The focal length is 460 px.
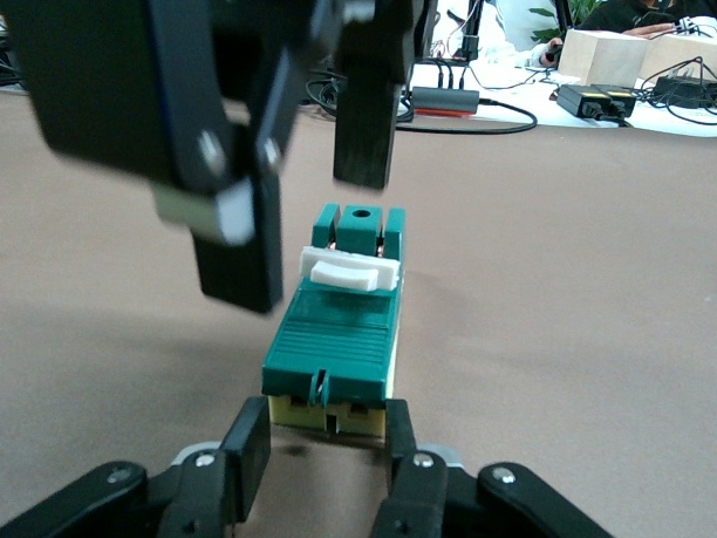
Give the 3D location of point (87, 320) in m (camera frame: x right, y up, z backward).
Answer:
(-0.130, -0.025, -0.216)

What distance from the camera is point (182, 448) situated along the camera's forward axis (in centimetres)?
15.7

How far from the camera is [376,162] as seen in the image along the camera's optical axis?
0.627 ft

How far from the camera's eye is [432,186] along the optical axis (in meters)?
0.381

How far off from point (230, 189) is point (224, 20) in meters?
0.038

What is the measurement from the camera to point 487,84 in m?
0.837

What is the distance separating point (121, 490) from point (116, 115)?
0.082 meters

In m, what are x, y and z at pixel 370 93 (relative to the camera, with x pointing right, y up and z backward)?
(0.005, 0.068, -0.176)

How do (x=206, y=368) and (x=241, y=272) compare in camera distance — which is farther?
(x=206, y=368)

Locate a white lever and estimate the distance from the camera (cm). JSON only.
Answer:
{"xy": [353, 267], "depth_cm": 17.3}

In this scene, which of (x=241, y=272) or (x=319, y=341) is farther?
(x=319, y=341)

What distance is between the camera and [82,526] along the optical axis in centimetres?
9.2

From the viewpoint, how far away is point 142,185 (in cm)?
36.5

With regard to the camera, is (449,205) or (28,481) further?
(449,205)

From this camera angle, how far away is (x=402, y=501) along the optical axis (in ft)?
0.307

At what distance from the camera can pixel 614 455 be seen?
159 millimetres

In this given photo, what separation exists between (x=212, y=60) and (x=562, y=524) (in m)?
0.114

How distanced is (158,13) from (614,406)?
0.196m
